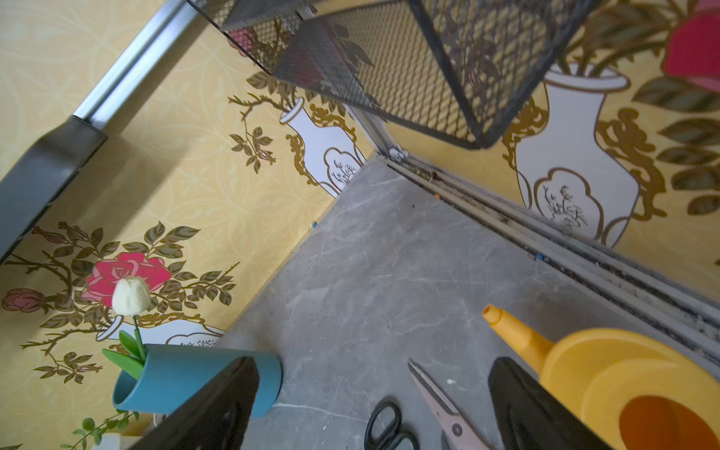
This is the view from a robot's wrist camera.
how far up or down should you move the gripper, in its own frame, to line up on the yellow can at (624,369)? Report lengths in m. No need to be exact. It's 0.07 m down in the gripper's frame.
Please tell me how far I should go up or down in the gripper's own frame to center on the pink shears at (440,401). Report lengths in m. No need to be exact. The gripper should go 0.24 m down.
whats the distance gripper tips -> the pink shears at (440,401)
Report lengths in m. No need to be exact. Around 0.28 m to the pink shears at (440,401).
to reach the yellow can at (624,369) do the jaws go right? yes
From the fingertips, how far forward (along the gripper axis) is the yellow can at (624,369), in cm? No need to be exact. 5 cm ahead.
